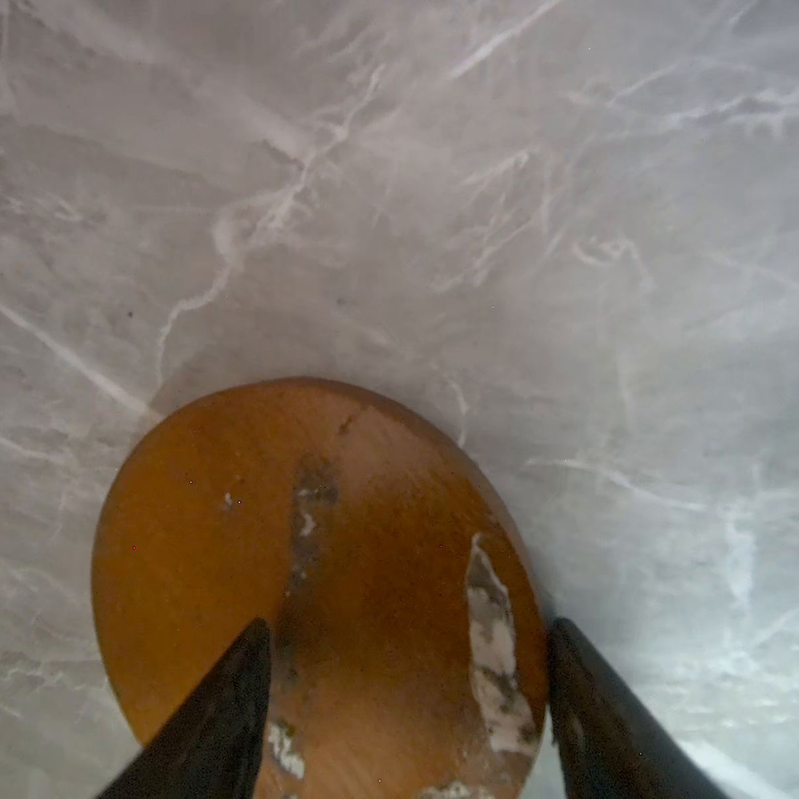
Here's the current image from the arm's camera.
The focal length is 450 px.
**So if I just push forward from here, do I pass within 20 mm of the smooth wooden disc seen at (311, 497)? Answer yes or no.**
No

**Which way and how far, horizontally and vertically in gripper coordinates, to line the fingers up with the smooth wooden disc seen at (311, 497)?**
19 mm left, 28 mm up

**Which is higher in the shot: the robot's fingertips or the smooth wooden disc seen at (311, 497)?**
The smooth wooden disc seen at (311, 497)

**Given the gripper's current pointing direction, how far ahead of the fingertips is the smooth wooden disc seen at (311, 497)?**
Around 12 mm

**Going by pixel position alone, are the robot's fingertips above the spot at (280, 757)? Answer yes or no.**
Yes

